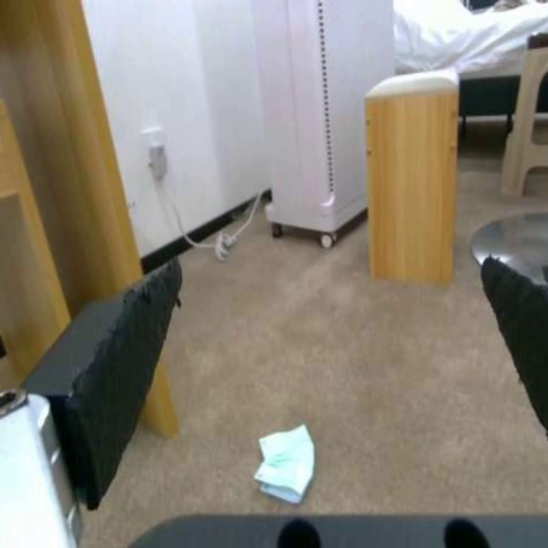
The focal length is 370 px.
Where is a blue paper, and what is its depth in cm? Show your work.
Position in the image: (285, 462)
Endpoints: (262, 459), (314, 466)
Apparent span = √((314 - 262)² + (466 - 459)²) = 52 px
Actual span ≈ 9.4 cm
Depth = focal length · actual span / apparent span = 370 · 9.4 / 52 = 66.9 cm
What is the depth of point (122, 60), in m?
1.291
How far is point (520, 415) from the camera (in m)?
0.679
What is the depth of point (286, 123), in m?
1.300
